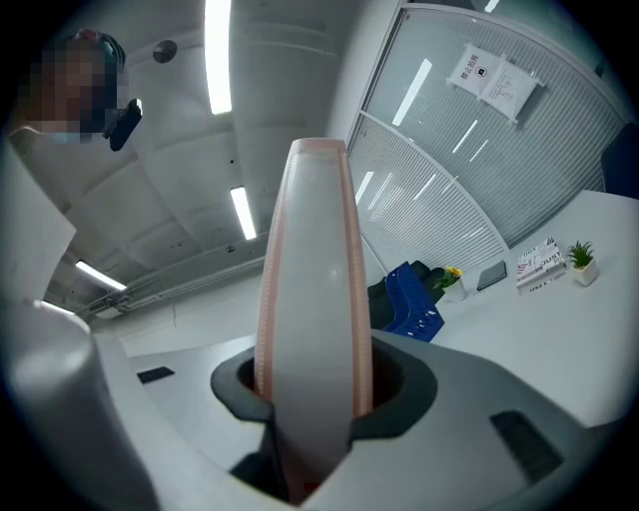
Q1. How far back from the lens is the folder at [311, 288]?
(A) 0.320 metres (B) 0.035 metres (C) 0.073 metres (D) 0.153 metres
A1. (C) 0.073 metres

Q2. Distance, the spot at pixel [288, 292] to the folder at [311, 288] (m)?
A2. 0.011 metres

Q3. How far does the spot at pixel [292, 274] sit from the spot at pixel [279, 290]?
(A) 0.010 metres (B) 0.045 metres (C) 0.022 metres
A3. (A) 0.010 metres

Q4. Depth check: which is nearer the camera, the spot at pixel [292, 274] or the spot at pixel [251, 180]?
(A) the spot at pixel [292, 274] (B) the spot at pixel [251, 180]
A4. (A) the spot at pixel [292, 274]

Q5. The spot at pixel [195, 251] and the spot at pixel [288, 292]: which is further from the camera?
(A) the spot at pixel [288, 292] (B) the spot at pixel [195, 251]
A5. (B) the spot at pixel [195, 251]

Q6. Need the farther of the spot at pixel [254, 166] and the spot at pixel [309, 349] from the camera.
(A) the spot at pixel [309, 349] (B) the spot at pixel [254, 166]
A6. (B) the spot at pixel [254, 166]

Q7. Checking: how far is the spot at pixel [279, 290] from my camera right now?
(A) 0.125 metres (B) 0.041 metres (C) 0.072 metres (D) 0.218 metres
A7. (C) 0.072 metres

